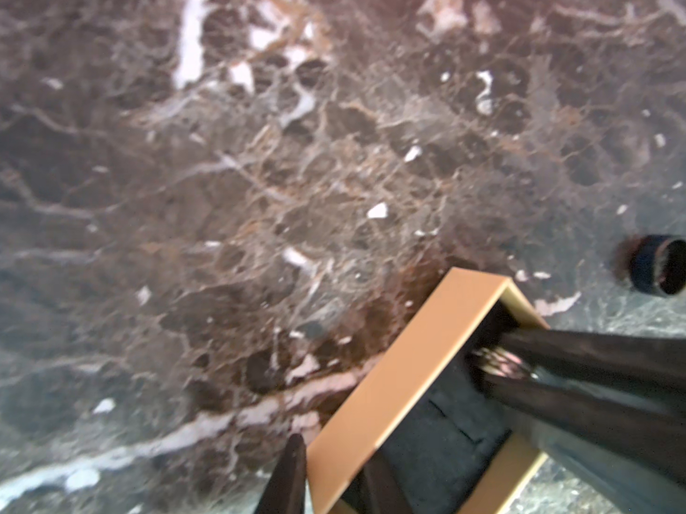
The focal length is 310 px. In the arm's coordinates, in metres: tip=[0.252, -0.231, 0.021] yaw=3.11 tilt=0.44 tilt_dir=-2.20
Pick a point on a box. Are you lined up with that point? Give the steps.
Box: pixel (441, 329)
Going straight down, the gripper lands at: (329, 449)
Error right in the picture ≈ 0.030 m
Error up in the picture ≈ 0.036 m
Picture right, in the arm's axes = (cos(yaw), sin(yaw)) = (cos(3.11), sin(3.11)) = (-1.000, 0.032)
Picture up, in the arm's axes = (-sin(yaw), cos(yaw)) = (-0.032, -1.000)
Move = error right * picture right + error up * picture up = 0.030 * (-1.000, 0.032) + 0.036 * (-0.032, -1.000) = (-0.031, -0.035) m
Target = tip + move = (0.252, -0.231) + (-0.031, -0.035) = (0.221, -0.266) m
Distance to move = sqrt((-0.031)^2 + (-0.035)^2) = 0.047 m
Lined up (within 0.02 m)? 0.047 >= 0.02, so no
